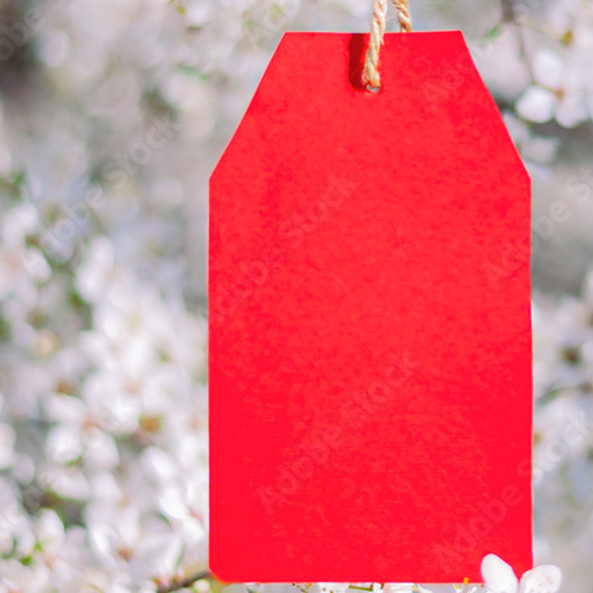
Query: Find the true width of the red paper tag. Measure in millimeters. Number only.
Result: 62
Query: Longest visible extent of the red paper tag (millimeters)? Number only.
Result: 105
Query: Guess how far the red paper tag is from the lens. Measure in millimeters. Number only.
Result: 256
